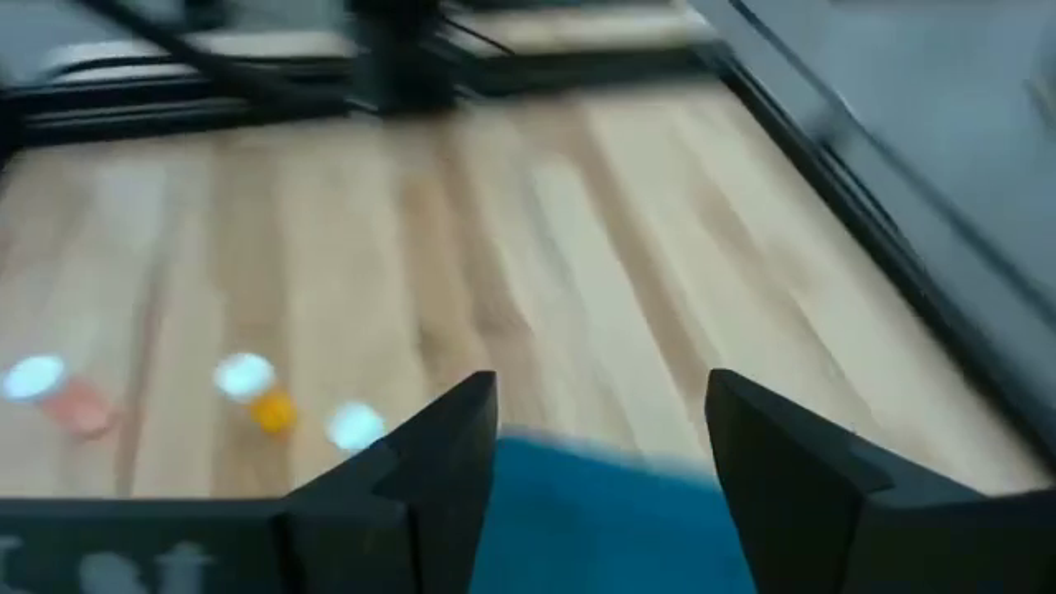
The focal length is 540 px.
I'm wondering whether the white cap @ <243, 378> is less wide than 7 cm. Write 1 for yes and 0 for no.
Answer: 1
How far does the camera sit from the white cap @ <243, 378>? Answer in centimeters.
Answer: The camera is 30 cm from the white cap @ <243, 378>.
